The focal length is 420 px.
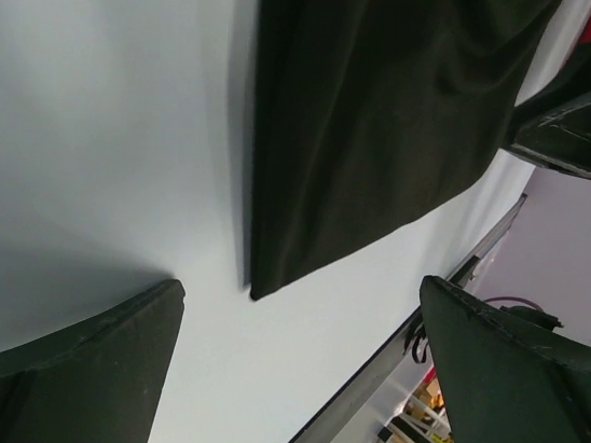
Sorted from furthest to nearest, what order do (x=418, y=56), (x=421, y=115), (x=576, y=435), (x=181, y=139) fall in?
1. (x=421, y=115)
2. (x=418, y=56)
3. (x=181, y=139)
4. (x=576, y=435)

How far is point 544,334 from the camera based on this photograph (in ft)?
0.298

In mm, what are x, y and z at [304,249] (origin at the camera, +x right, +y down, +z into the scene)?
(4, 12, 185)

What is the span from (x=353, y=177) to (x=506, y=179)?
44.2 centimetres

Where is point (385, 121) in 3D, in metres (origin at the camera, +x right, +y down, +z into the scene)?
(0.035, -0.040, 0.167)

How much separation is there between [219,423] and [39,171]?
0.196 m

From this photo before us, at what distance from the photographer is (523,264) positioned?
0.835m

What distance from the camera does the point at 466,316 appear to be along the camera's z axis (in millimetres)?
107

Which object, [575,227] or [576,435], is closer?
[576,435]

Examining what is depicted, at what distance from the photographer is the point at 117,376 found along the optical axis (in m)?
0.100

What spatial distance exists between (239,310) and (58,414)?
118 millimetres

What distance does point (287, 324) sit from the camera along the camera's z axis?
0.800ft

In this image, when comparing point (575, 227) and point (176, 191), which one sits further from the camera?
point (575, 227)

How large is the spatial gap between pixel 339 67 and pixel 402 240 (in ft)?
0.739

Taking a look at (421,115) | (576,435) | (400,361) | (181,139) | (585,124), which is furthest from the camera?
(400,361)

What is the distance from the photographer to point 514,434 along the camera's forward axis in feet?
0.272

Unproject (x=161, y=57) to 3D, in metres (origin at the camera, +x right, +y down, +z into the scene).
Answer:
(-0.033, -0.040, 0.104)

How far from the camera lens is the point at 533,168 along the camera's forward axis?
68.1cm

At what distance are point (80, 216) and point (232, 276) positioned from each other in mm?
76

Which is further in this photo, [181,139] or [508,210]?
[508,210]

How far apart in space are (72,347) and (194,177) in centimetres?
6.3

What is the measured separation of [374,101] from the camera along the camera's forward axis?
155 millimetres

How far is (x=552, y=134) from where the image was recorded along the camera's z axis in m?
0.279
